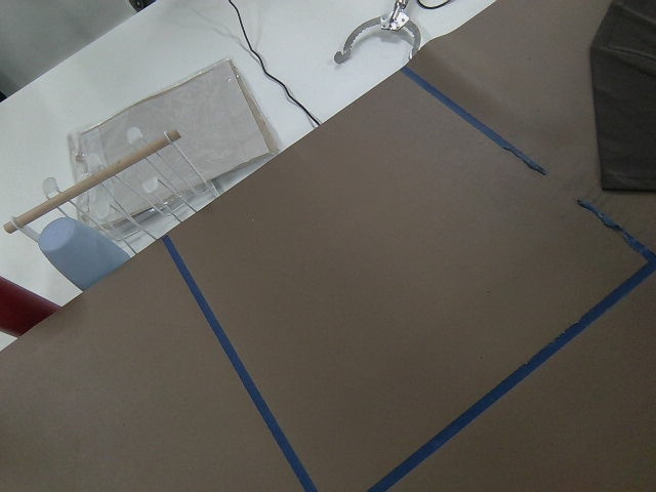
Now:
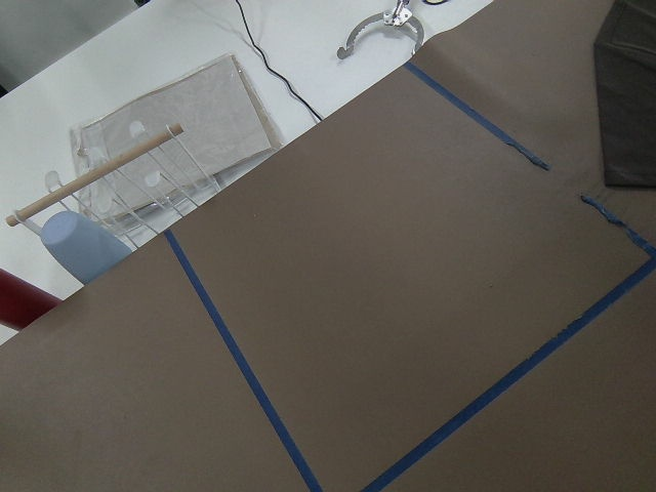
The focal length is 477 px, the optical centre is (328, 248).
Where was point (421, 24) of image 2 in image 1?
[418, 28]
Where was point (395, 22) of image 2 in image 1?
[392, 26]
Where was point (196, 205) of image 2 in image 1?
[194, 210]
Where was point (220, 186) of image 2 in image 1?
[218, 191]
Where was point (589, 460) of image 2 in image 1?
[588, 465]
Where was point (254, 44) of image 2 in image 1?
[252, 49]
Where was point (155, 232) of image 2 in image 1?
[153, 237]
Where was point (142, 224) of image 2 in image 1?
[141, 230]
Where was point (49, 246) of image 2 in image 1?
[47, 253]
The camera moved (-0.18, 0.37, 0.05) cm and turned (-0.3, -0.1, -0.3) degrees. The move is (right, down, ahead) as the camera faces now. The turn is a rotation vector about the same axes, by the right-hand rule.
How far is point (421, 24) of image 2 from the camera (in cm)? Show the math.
Match in image 1: (418, 28)
Lens distortion: small
Without the rotation = (418, 28) rotated by (0.3, 0.1, 0.3) degrees = (420, 25)
Parallax in x = 420 - 421 = -1 px, too small to triangulate
Depth by eye ≈ 84.6 cm
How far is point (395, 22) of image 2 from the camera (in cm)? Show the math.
Match in image 1: (392, 26)
Lens distortion: small
Without the rotation = (392, 26) rotated by (0.3, 0.1, 0.3) degrees = (394, 23)
Parallax in x = 394 - 395 = -1 px, too small to triangulate
Depth by eye ≈ 84.0 cm
